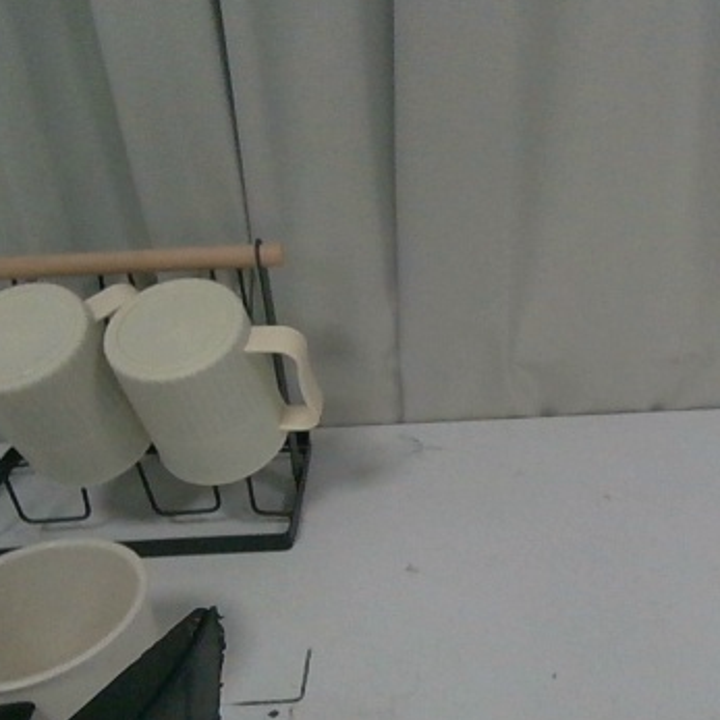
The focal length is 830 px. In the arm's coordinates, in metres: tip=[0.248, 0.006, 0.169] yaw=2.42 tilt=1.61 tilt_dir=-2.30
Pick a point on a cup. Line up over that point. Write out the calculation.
Cup: at (50, 619)
Spot straight below the gripper: below the image
Error right in the image ≈ -0.216 m
Error up in the image ≈ 0.236 m
Image right, in the arm's axes = (cos(yaw), sin(yaw)) = (cos(2.42), sin(2.42)) = (-0.751, 0.661)
Image up, in the arm's axes = (-sin(yaw), cos(yaw)) = (-0.661, -0.751)
Move = error right × image right + error up × image up = -0.216 × (-0.751, 0.661) + 0.236 × (-0.661, -0.751) = (0.006, -0.320) m
New position = tip + move = (0.248, 0.006) + (0.006, -0.320) = (0.254, -0.314) m
Distance to move = √(0.006² + (-0.320)²) = 0.320 m
Lined up already (within 0.02 m)? 0.320 ≥ 0.02, so no
